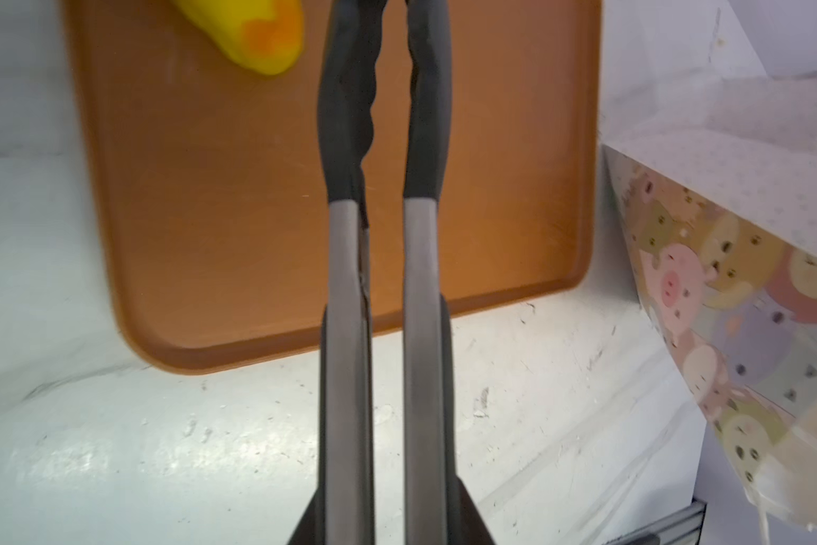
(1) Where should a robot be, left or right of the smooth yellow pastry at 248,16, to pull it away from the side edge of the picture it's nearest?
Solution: right
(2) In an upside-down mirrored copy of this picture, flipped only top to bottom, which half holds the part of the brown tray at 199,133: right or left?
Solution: left
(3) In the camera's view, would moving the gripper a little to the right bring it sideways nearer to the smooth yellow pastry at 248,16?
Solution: no
